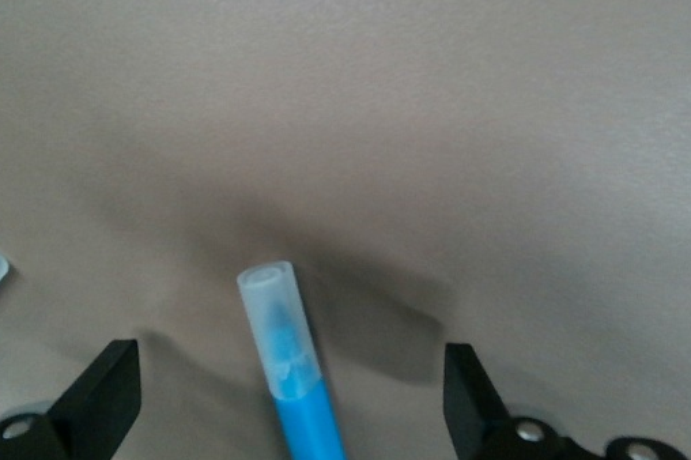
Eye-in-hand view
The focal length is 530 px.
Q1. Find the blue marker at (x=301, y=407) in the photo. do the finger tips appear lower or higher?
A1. higher

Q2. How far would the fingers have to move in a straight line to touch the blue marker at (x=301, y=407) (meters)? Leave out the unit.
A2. 0.019

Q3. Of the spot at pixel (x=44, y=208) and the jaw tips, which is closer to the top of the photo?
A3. the spot at pixel (x=44, y=208)

